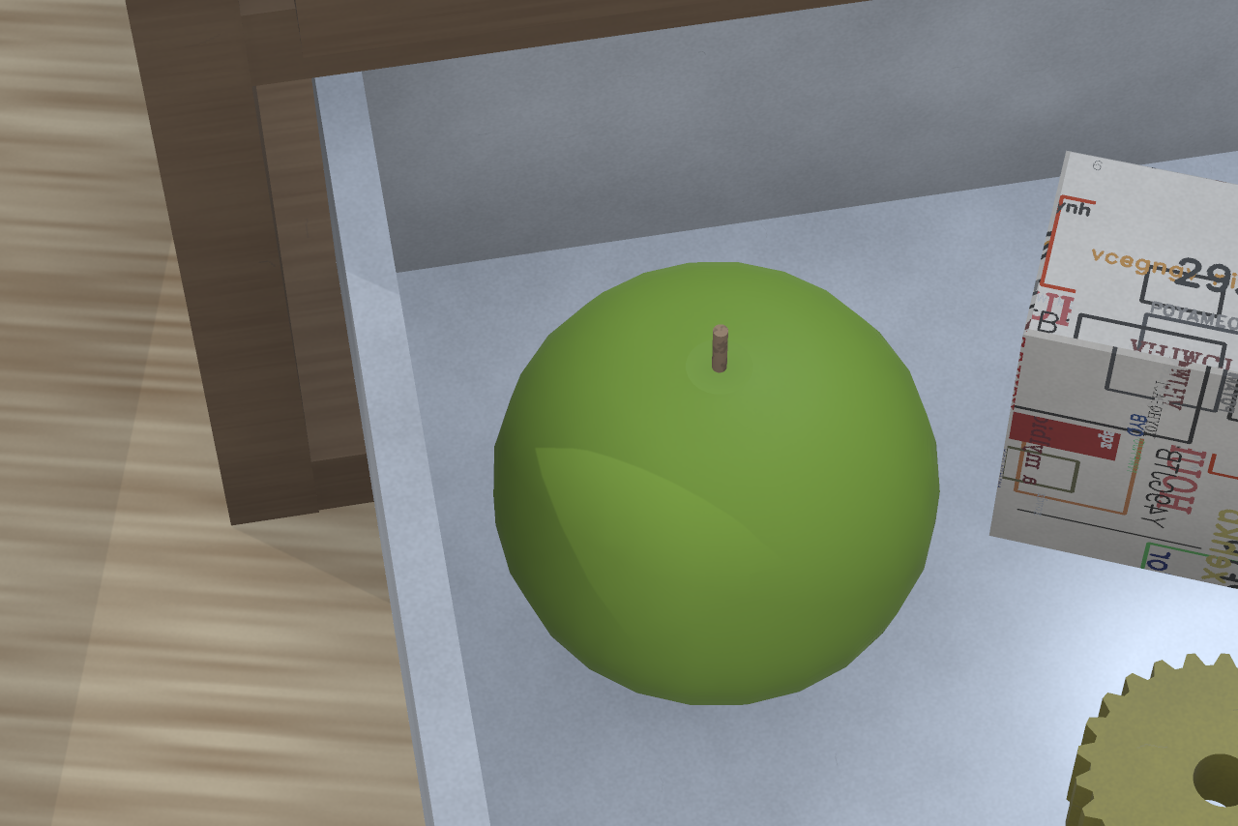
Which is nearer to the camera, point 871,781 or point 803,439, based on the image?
point 803,439

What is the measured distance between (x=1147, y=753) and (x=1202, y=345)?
0.071 m

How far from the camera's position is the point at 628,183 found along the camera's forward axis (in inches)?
24.28

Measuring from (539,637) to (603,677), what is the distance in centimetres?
1.4

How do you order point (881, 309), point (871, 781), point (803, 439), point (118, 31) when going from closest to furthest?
point (803, 439)
point (871, 781)
point (881, 309)
point (118, 31)

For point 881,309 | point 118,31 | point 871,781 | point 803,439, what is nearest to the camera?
point 803,439

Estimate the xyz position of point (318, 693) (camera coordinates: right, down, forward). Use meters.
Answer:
(-0.056, 0.052, 0.598)

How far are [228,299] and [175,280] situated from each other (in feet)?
0.314

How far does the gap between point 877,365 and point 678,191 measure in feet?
0.311

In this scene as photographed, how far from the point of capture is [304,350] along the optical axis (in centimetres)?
62.1

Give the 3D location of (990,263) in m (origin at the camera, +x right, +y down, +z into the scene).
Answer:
(0.073, -0.029, 0.627)

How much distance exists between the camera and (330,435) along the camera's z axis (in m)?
0.609

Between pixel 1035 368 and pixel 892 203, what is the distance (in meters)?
0.098

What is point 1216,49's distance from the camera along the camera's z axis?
0.615 m

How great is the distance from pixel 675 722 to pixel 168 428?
127mm

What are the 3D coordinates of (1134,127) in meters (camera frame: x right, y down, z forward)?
(0.101, -0.056, 0.630)

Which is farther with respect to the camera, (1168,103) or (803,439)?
(1168,103)

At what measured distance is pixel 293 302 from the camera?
0.627m

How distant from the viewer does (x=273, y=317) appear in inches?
22.28

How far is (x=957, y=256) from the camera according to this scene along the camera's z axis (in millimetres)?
628

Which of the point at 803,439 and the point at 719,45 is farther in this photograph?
the point at 719,45

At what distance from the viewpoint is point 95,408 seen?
635 mm

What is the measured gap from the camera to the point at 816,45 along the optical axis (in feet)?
1.945
